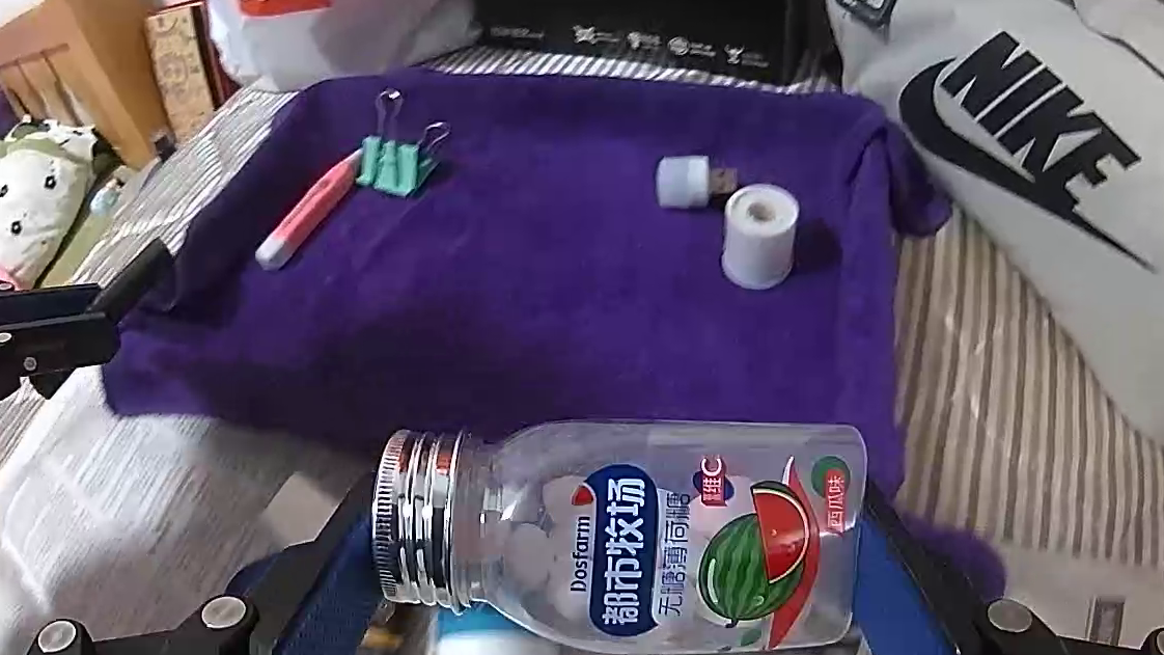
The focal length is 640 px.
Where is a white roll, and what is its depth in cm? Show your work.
Pixel: (761, 214)
Edge pixels: (752, 289), (766, 185)
Apparent size = sqrt((766 - 752)^2 + (289 - 185)^2) = 105 px
Real size ≈ 4.3 cm
Depth = focal length * real size / apparent size = 640 * 4.3 / 105 = 26.2 cm
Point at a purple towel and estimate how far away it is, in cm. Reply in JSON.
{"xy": [537, 289], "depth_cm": 27.2}
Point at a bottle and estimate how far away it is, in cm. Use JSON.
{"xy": [612, 538], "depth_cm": 9.2}
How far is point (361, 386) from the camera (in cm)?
25.0
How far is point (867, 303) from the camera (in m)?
0.21
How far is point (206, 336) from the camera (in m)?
0.27
